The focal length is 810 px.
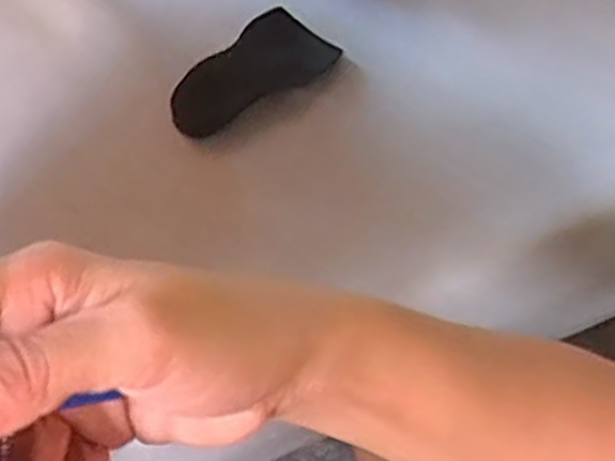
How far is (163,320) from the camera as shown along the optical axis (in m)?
0.195

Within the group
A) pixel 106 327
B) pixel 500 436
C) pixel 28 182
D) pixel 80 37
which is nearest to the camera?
pixel 106 327

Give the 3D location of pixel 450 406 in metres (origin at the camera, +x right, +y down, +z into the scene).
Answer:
(0.047, 0.059, 0.275)

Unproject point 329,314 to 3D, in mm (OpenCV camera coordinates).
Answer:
(6, 25, 237)

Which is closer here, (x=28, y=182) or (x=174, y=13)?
(x=28, y=182)

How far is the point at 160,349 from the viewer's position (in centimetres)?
19.2

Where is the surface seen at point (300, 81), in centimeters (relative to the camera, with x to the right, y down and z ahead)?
(-0.6, -9.7, 53.8)

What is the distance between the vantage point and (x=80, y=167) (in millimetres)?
503

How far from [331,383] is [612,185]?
1.051 feet

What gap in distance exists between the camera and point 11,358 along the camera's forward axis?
18.2 centimetres

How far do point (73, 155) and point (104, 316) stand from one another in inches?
13.25

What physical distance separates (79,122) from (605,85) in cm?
33.9

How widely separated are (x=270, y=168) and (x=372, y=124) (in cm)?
7.3

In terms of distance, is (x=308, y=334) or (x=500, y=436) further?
(x=500, y=436)

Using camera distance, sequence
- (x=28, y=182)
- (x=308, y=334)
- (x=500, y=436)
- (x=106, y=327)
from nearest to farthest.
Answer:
(x=106, y=327) → (x=308, y=334) → (x=500, y=436) → (x=28, y=182)

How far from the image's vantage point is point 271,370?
21.8cm

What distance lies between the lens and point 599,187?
50.2cm

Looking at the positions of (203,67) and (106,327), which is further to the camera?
(203,67)

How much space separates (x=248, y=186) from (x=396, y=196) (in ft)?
0.299

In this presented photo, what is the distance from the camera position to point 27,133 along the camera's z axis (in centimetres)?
51.6

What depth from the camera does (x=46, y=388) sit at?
18.4cm

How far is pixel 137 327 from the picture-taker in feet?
0.626
